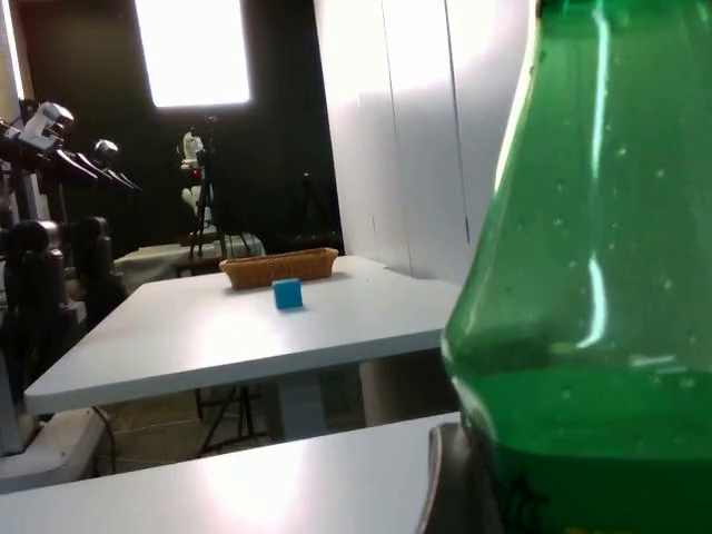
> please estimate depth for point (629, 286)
0.3 feet
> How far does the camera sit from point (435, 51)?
3.7 feet
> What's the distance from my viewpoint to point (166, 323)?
4.0 feet
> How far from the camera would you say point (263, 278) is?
5.2 feet
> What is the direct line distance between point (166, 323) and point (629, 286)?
3.9 feet
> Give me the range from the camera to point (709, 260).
0.3 feet
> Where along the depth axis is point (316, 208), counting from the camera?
13.5 feet
